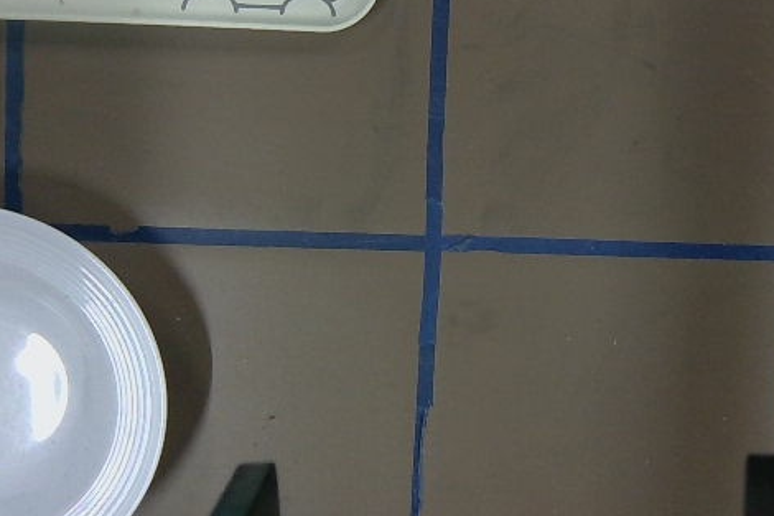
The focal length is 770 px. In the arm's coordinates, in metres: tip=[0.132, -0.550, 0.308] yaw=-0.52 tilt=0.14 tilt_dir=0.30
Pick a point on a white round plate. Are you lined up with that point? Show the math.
White round plate: at (41, 376)
Going straight down, the gripper lands at: (423, 290)
Offset right in the image ≈ -0.224 m
Offset up in the image ≈ -0.042 m
Image right, in the arm's axes = (cos(yaw), sin(yaw)) = (cos(-0.52), sin(-0.52)) = (0.868, -0.497)
Image up, in the arm's axes = (-sin(yaw), cos(yaw)) = (0.497, 0.868)
Move = offset right · image right + offset up · image up = -0.224 · (0.868, -0.497) + (-0.042) · (0.497, 0.868) = (-0.215, 0.075) m
Goal = tip + move = (0.132, -0.550) + (-0.215, 0.075) = (-0.083, -0.475) m
Distance to move = √((-0.215)² + 0.075²) = 0.228 m
Lined up (within 0.02 m)? 0.228 ≥ 0.02, so no
